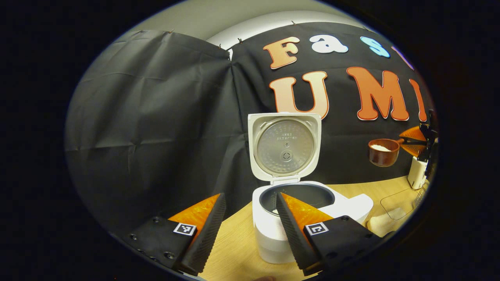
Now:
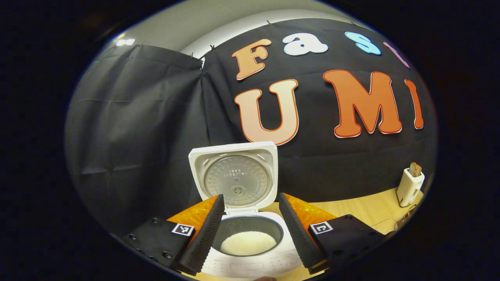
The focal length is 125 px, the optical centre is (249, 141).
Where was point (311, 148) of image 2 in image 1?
[339, 127]
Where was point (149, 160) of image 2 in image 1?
[182, 135]
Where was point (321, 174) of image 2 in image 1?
[346, 152]
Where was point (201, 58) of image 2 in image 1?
[228, 50]
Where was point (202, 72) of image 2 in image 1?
[232, 62]
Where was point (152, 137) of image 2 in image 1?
[187, 114]
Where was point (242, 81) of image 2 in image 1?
[276, 70]
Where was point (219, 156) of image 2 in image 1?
[275, 119]
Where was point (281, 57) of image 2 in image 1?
[310, 53]
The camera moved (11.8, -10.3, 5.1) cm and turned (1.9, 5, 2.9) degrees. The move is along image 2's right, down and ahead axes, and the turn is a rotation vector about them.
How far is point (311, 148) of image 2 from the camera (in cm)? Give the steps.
Same point in image 1: (339, 127)
Lens distortion: too large to triangulate
Estimated depth ≈ 44.2 cm
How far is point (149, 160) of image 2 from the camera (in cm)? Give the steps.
Same point in image 1: (182, 135)
Lens distortion: too large to triangulate
Estimated depth ≈ 46.9 cm
